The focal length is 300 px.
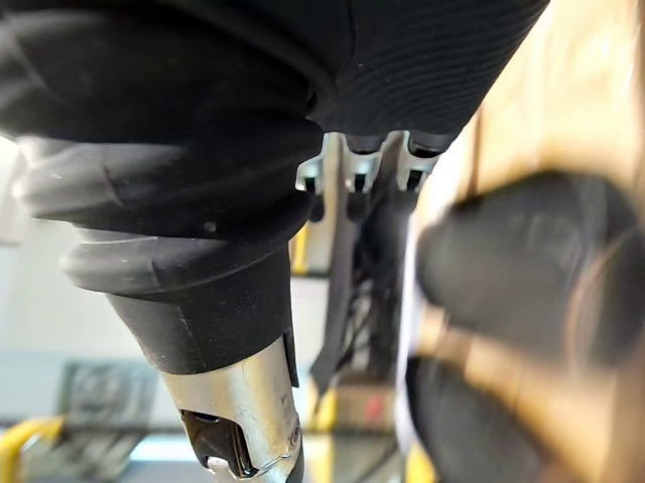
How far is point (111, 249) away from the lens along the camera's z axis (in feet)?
0.213

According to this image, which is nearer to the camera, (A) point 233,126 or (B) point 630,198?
(A) point 233,126

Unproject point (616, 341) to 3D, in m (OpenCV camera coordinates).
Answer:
(0.209, 0.061, 0.207)

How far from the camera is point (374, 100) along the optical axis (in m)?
0.077

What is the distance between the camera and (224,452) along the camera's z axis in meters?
0.094

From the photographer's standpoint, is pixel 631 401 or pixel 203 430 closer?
pixel 203 430

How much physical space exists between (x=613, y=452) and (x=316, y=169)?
0.906 ft

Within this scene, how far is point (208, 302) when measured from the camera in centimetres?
7.4

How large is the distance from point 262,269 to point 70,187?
0.042m

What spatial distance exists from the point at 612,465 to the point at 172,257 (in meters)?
0.308

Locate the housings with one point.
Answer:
[524, 262]

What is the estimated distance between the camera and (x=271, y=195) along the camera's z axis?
2.78 inches

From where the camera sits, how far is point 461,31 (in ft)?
0.193

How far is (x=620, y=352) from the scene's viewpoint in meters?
0.205

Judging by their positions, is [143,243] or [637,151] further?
[637,151]

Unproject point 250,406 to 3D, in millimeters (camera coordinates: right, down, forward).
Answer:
(-19, 46, 91)

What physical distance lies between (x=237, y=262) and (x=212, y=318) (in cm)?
1.8

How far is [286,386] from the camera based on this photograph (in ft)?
0.335
